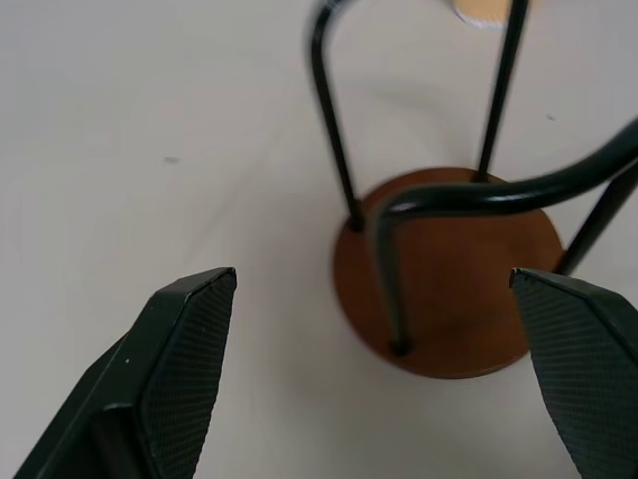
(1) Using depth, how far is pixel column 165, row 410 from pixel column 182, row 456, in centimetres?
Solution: 1.2 cm
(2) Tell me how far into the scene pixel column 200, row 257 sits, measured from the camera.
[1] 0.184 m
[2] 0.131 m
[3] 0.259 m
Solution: [3]
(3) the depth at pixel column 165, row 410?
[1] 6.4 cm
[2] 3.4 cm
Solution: [1]
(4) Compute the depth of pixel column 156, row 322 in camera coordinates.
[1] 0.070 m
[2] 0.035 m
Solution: [1]
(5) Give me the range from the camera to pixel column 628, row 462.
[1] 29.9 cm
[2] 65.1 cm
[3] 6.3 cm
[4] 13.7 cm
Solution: [3]
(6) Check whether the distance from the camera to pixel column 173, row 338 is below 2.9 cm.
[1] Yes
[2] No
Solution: [2]
